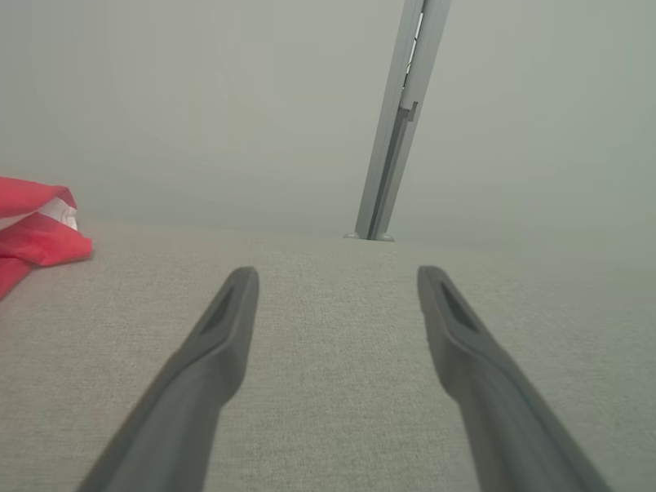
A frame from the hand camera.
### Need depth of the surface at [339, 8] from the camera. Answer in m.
0.610m

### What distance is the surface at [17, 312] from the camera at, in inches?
11.0in

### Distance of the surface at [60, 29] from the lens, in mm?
568mm

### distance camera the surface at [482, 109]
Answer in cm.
71.8cm

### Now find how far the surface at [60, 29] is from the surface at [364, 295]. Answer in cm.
57.7cm

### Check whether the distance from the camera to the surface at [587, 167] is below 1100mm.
yes

